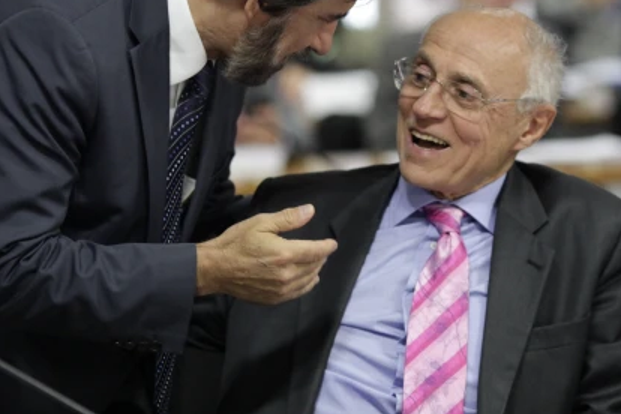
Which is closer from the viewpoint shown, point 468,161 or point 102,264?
point 102,264

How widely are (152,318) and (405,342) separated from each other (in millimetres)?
481

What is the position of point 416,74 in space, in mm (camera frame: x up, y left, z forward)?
(213, -169, 2827)

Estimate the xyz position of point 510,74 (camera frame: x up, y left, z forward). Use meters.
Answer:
(0.21, -0.32, 2.81)

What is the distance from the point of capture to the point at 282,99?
767 centimetres

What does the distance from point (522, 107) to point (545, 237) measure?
0.22 metres

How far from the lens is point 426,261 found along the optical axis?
9.07 feet

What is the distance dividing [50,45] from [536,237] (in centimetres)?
83

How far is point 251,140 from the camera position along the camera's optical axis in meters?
6.71

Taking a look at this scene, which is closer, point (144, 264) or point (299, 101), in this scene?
point (144, 264)

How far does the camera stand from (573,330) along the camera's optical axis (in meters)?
2.66

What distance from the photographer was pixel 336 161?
6057 mm

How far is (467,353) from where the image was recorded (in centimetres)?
268

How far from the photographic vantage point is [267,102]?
719cm

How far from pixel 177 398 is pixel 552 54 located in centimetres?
83

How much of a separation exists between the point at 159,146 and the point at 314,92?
291 inches

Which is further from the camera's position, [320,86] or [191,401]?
[320,86]

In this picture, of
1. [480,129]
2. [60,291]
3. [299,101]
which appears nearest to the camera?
[60,291]

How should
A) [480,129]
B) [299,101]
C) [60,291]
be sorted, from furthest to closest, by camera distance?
[299,101] → [480,129] → [60,291]

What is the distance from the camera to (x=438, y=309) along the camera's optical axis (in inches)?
106

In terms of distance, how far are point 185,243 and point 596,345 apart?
0.66 meters

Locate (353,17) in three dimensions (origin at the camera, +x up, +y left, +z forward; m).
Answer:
(1.16, -0.26, 10.78)

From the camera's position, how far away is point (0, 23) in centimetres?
239
